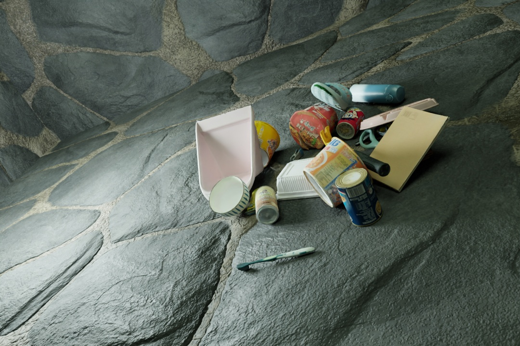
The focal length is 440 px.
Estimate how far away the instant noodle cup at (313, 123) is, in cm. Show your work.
Edges: (289, 120), (337, 120)
Actual size: about 15.4 cm
Apparent size = 337 - 289 = 48 px
Depth = focal length * actual size / apparent size = 440 * 15.4 / 48 = 141.2 cm
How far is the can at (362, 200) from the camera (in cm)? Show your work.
Edges: (349, 169), (370, 225)
Actual size: about 13.1 cm
Apparent size = sqrt((370 - 349)^2 + (225 - 169)^2) = 60 px
Depth = focal length * actual size / apparent size = 440 * 13.1 / 60 = 96.1 cm
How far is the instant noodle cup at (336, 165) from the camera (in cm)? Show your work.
Edges: (354, 151), (316, 192)
Actual size: about 13.5 cm
Apparent size = sqrt((354 - 316)^2 + (192 - 151)^2) = 56 px
Depth = focal length * actual size / apparent size = 440 * 13.5 / 56 = 106.1 cm
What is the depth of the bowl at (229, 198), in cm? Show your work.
Edges: (209, 196), (249, 196)
Actual size: about 11.4 cm
Apparent size = 249 - 209 = 40 px
Depth = focal length * actual size / apparent size = 440 * 11.4 / 40 = 125.4 cm
